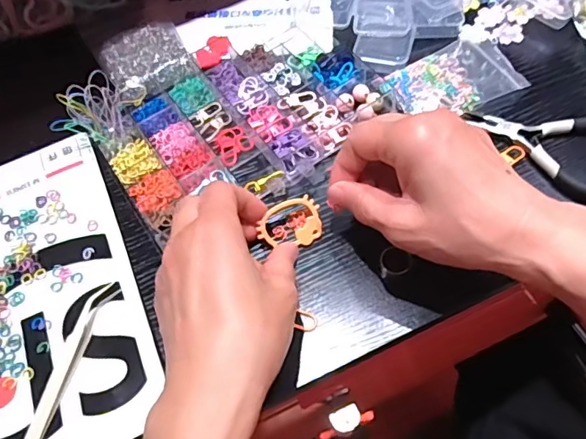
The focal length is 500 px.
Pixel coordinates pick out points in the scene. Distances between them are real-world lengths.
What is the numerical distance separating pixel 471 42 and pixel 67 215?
353 mm

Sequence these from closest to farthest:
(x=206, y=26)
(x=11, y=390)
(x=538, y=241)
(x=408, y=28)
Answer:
(x=538, y=241) → (x=11, y=390) → (x=408, y=28) → (x=206, y=26)

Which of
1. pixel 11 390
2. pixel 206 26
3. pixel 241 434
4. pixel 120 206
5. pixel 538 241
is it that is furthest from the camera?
pixel 206 26

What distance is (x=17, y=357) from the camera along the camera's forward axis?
0.319 metres

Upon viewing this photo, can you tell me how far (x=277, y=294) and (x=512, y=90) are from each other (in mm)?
252

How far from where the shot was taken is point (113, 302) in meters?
0.329

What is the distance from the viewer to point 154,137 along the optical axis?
394 millimetres

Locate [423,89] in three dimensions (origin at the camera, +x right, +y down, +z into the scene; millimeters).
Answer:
(100, -99, 381)

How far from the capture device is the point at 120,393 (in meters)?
0.297

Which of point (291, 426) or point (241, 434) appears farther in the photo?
point (291, 426)

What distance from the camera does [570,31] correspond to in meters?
0.410

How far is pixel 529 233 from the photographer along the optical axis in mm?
246

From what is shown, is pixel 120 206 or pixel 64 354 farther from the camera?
pixel 120 206

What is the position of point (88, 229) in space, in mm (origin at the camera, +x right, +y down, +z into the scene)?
(-148, 7, 360)

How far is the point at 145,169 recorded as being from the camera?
0.378 metres

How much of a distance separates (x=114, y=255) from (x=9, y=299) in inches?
2.93

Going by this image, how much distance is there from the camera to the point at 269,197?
0.358 metres

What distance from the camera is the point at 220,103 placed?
0.407m

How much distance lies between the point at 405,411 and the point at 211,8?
78.6 cm

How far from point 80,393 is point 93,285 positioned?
0.232 ft

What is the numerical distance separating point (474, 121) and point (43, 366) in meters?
0.343

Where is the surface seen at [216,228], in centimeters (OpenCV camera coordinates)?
(-4.1, 0.5, 26.5)

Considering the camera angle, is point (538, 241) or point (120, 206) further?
point (120, 206)
